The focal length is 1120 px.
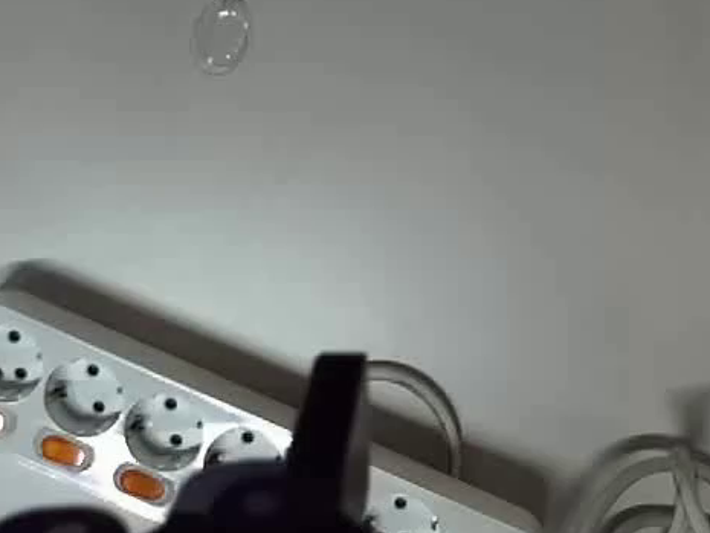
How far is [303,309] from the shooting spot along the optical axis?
0.589 meters

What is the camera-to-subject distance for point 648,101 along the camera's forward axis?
56.1 cm

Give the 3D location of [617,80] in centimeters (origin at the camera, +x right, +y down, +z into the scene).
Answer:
(13.4, -9.5, 56.1)

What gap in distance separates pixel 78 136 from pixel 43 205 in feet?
0.130

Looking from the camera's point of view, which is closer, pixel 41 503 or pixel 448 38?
pixel 448 38

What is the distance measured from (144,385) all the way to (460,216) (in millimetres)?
178

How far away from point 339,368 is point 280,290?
0.439 metres

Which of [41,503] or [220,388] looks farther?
[41,503]

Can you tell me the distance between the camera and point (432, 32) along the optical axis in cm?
56.2

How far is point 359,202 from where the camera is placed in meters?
0.578

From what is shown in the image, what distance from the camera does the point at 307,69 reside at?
22.37 inches

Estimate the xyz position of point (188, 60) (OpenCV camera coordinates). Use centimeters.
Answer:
(-8.2, -10.3, 57.0)

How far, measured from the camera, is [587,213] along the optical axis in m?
0.573

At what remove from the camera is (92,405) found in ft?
1.887

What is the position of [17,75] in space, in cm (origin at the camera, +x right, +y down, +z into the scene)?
(-16.6, -9.5, 57.6)

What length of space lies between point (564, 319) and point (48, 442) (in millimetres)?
266

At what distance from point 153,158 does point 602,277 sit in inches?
9.38

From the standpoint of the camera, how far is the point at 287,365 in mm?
594

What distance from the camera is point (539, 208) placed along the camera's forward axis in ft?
1.881

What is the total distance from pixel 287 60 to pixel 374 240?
0.331 ft
